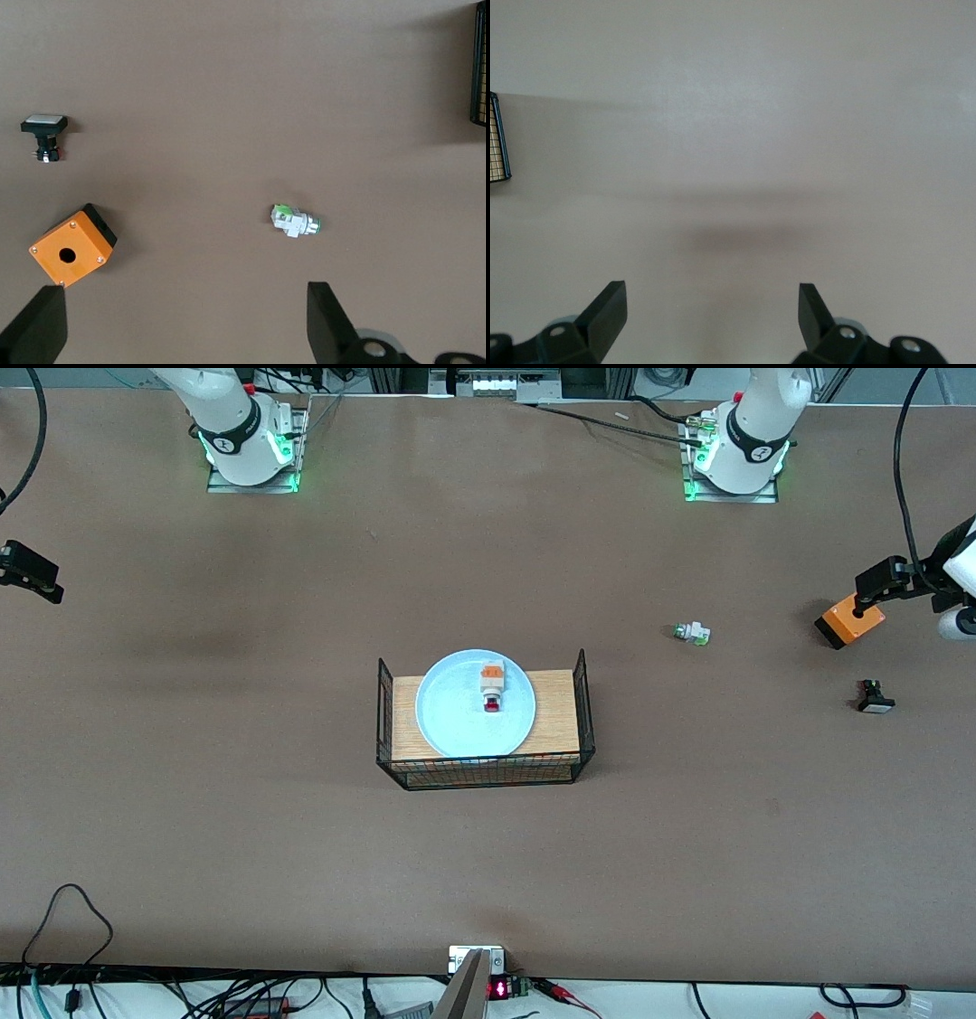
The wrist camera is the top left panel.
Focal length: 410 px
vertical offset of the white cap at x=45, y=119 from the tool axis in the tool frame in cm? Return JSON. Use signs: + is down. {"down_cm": -5.4}
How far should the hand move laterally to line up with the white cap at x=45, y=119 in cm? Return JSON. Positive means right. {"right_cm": -21.1}
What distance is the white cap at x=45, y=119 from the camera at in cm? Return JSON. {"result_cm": 53.5}
